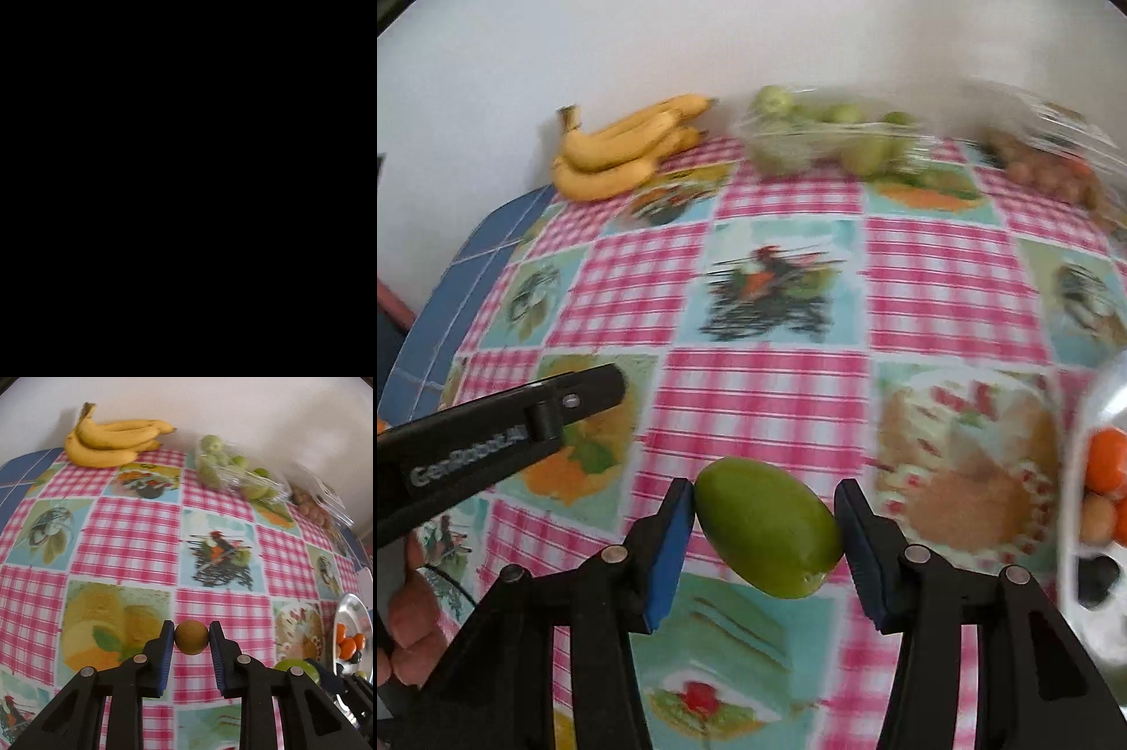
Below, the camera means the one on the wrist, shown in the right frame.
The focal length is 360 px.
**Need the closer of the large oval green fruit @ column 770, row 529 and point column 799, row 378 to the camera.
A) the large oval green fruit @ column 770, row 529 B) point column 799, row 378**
A

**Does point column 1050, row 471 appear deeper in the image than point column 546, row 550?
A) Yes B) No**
B

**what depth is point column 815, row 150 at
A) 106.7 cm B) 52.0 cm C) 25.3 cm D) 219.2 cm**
C

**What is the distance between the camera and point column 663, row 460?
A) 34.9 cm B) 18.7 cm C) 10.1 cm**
B

